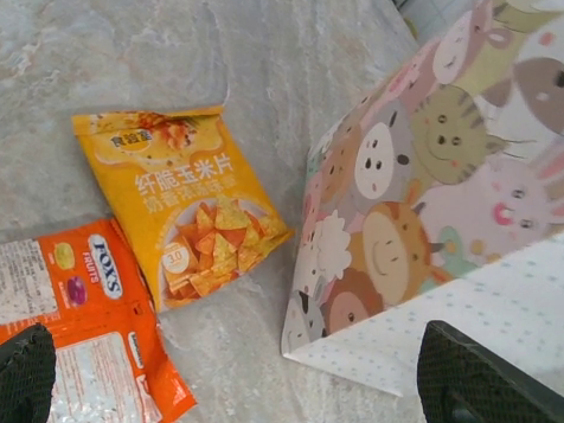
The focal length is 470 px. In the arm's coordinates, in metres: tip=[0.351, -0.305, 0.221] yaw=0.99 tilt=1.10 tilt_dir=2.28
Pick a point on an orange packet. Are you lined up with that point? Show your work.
Orange packet: pixel (44, 306)
Where the gripper would land if it went straight down: (64, 421)
Offset right in the image ≈ -0.022 m
Offset up in the image ≈ 0.056 m
Image right, in the arm's axes = (cos(yaw), sin(yaw)) = (cos(0.99), sin(0.99)) = (0.549, 0.836)
Image up, in the arm's axes = (-sin(yaw), cos(yaw)) = (-0.836, 0.549)
Move = offset right * image right + offset up * image up = -0.022 * (0.549, 0.836) + 0.056 * (-0.836, 0.549) = (-0.059, 0.012) m
Target = tip + move = (0.351, -0.305) + (-0.059, 0.012) = (0.292, -0.293) m
Distance to move = sqrt((-0.059)^2 + 0.012^2) = 0.060 m
Lined up (within 0.02 m)? 0.060 >= 0.02, so no
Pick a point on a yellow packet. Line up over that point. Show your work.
Yellow packet: pixel (179, 204)
Where the gripper would land if it went straight down: (64, 421)
Offset right in the image ≈ 0.055 m
Offset up in the image ≈ 0.142 m
Image right, in the arm's axes = (cos(yaw), sin(yaw)) = (cos(0.99), sin(0.99)) = (0.549, 0.836)
Image up, in the arm's axes = (-sin(yaw), cos(yaw)) = (-0.836, 0.549)
Move = offset right * image right + offset up * image up = 0.055 * (0.549, 0.836) + 0.142 * (-0.836, 0.549) = (-0.089, 0.124) m
Target = tip + move = (0.351, -0.305) + (-0.089, 0.124) = (0.262, -0.181) m
Distance to move = sqrt((-0.089)^2 + 0.124^2) = 0.153 m
Lined up to begin with (within 0.02 m)? 0.153 >= 0.02, so no
